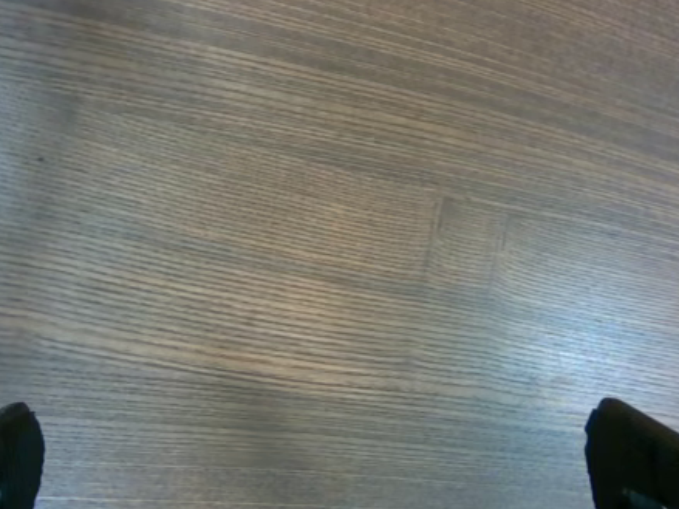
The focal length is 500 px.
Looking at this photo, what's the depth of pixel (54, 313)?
19.7 centimeters

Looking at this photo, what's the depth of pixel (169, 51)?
20.8 centimeters

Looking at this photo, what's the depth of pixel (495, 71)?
25.0 centimeters

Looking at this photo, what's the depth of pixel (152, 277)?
20.7 centimeters

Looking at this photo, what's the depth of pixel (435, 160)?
24.1 centimeters

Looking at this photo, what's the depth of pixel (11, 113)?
19.2 centimeters

